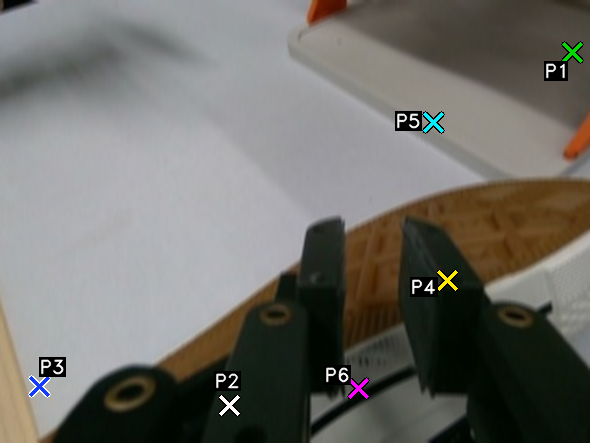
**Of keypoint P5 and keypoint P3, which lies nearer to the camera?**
keypoint P3

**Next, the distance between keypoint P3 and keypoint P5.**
~24.3cm

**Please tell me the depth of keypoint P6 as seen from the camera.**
~8.9cm

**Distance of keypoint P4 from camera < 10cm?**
yes

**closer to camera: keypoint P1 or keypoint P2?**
keypoint P2

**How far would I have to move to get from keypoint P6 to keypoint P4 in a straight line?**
~3.8cm

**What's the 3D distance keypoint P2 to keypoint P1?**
~32.1cm

